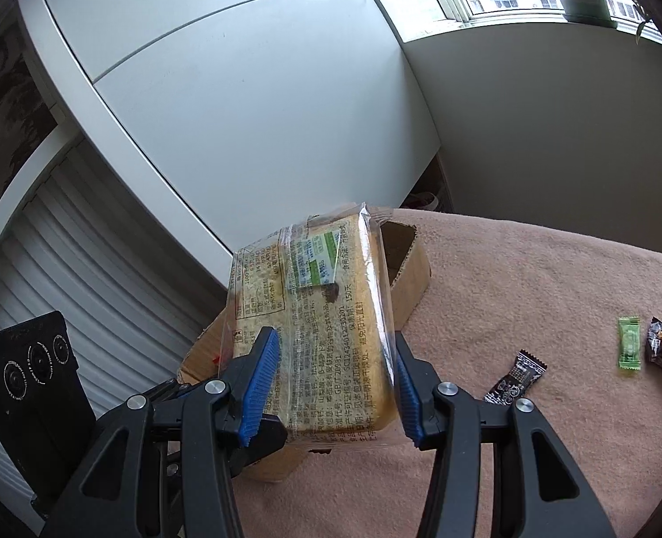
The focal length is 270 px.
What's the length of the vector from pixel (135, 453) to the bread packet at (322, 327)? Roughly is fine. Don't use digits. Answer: eighty-five millimetres
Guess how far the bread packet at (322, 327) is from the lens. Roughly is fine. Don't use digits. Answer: one hundred eleven millimetres
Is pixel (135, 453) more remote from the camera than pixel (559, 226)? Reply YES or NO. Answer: NO
